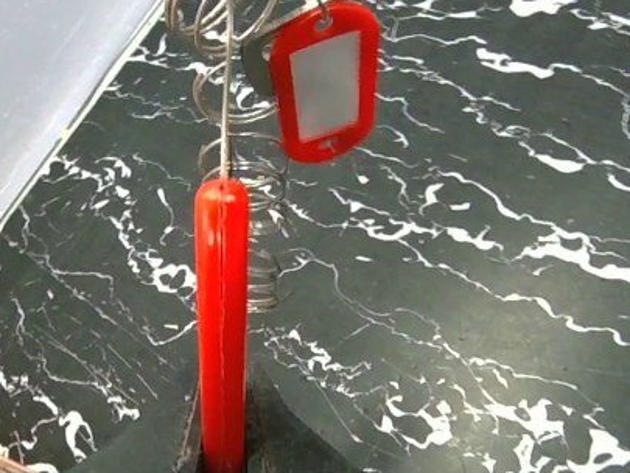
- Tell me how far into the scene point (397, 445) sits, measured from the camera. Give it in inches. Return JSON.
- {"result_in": 13.9}
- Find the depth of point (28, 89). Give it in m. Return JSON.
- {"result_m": 0.507}
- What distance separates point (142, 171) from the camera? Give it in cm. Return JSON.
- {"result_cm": 48.6}
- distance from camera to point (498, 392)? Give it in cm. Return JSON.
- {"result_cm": 35.4}
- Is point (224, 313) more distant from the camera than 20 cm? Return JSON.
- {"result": false}
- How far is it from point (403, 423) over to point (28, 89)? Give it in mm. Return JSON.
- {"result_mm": 407}
